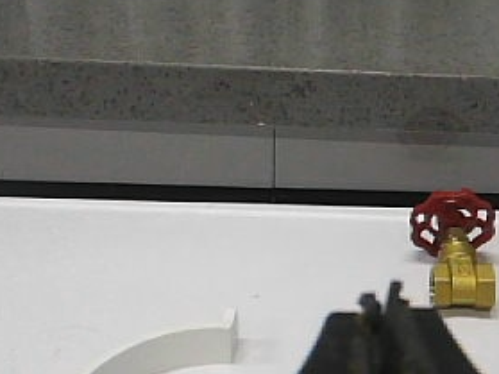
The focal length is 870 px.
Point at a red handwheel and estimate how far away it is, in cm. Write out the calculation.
Location: (449, 210)
Opposite edges: (412, 226), (493, 216)
Span in the image = √((493 - 412)² + (226 - 216)²) = 82 px
Physical span ≈ 5.0 cm
Depth = focal length · physical span / span in the image = 870 · 5.0 / 82 = 53.0 cm
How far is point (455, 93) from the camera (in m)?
0.57
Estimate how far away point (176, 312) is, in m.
0.48
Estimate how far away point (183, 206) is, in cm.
59.5
